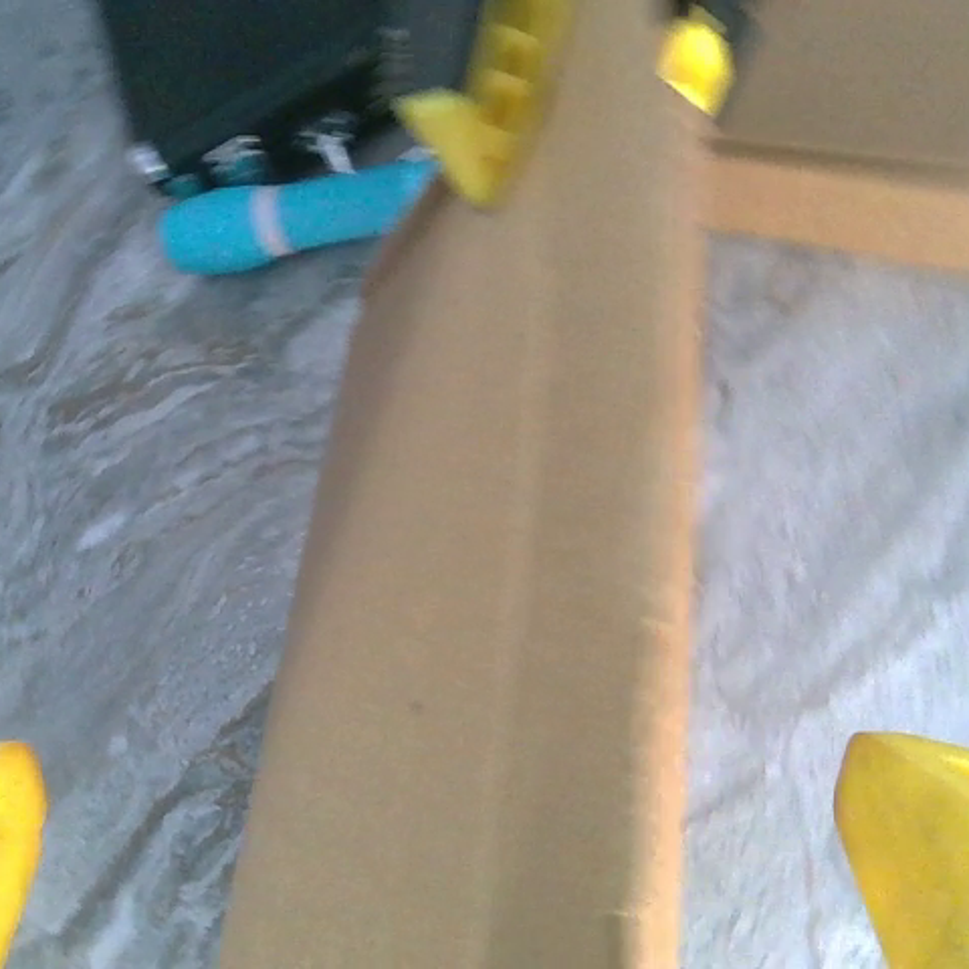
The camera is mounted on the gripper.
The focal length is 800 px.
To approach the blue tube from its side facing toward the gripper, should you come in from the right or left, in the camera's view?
Right
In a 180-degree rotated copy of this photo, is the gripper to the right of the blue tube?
No
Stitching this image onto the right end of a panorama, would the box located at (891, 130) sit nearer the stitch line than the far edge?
No
